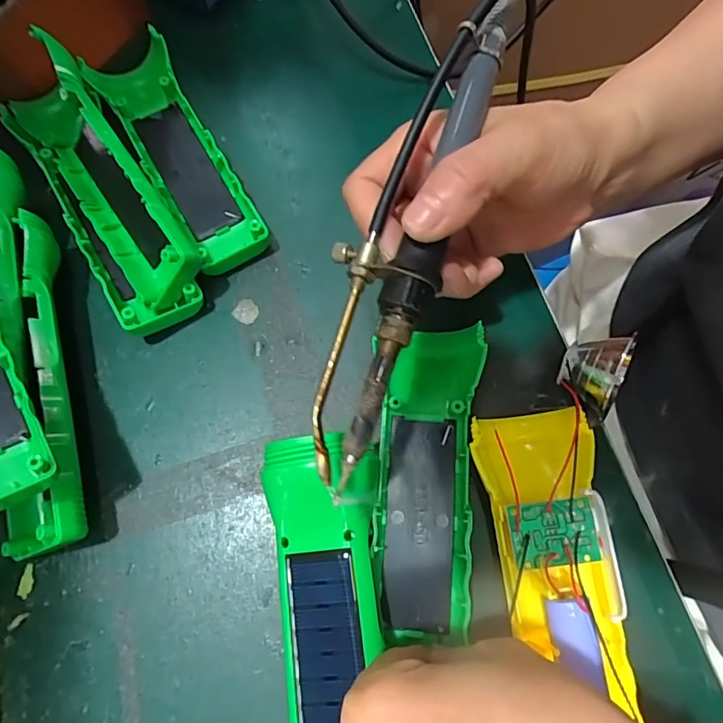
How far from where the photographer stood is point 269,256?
0.909 feet

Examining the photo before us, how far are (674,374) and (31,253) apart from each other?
1.142 ft

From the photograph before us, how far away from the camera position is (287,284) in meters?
0.273

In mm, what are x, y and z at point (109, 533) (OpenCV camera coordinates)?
(-122, 83, 235)

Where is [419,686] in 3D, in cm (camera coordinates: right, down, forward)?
(1.6, 9.1, 13.7)

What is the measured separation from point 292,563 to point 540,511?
106 mm

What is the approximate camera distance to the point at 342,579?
0.197 meters

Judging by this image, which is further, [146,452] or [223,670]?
[146,452]

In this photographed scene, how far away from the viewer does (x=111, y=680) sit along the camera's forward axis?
8.50 inches

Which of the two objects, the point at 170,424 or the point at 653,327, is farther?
the point at 653,327

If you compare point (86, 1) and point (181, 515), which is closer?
point (181, 515)

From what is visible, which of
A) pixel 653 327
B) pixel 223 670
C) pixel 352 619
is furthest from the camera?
pixel 653 327

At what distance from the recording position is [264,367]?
25.8 centimetres

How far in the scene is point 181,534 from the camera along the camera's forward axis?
0.233m

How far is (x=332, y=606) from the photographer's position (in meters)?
0.195

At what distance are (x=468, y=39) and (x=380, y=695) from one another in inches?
8.74

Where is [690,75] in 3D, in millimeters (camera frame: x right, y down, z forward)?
(149, -129, 220)

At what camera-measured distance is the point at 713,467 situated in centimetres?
25.3

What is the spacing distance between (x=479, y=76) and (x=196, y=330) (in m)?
0.181

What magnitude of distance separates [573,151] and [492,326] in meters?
0.101

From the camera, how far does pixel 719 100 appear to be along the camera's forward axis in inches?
8.79

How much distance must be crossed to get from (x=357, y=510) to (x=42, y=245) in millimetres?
208

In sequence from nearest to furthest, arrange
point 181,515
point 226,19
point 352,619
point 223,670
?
point 352,619 → point 223,670 → point 181,515 → point 226,19
